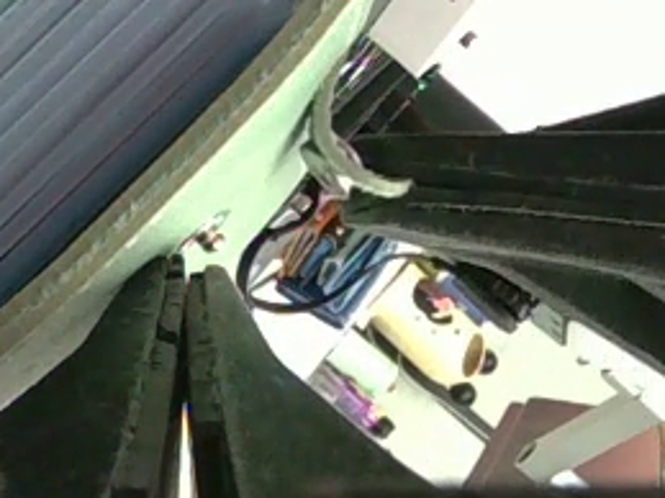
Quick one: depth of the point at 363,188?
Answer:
153 millimetres
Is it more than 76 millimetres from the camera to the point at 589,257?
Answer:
Yes
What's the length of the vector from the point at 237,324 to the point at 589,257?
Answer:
52 millimetres
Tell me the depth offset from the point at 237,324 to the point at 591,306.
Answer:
61 millimetres
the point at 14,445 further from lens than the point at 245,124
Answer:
No
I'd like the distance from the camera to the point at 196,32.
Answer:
106 millimetres
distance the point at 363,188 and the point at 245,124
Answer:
51 millimetres
